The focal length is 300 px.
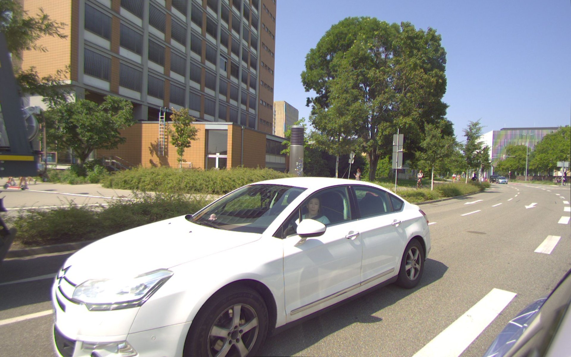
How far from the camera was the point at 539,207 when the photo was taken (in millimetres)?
14862

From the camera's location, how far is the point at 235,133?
24830mm

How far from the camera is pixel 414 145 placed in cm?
3356

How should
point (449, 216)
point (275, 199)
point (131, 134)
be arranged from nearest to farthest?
point (275, 199), point (449, 216), point (131, 134)

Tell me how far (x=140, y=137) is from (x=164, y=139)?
2532 millimetres

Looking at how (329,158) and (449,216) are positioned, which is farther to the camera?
(329,158)

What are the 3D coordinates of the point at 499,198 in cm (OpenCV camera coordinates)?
(1510, 158, 2048)

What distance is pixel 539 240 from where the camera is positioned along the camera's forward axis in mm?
7023

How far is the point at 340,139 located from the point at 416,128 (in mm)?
19165

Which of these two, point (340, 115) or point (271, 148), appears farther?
point (271, 148)

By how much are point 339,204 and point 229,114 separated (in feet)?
150

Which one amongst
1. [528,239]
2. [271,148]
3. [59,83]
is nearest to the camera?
[59,83]

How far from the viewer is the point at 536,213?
480 inches

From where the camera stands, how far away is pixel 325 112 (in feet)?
40.7

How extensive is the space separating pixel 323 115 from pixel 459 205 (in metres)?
9.09

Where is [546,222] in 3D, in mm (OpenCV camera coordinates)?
(8917, 1526, 9927)

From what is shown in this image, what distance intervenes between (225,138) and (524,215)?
75.9 feet

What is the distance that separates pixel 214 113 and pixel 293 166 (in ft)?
89.1

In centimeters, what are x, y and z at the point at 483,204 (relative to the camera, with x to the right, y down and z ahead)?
(1118, 155, 1638)

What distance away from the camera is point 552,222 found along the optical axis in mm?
9762

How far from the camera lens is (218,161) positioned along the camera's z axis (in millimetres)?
25098

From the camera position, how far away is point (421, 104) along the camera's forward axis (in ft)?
113

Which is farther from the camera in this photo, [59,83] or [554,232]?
[554,232]
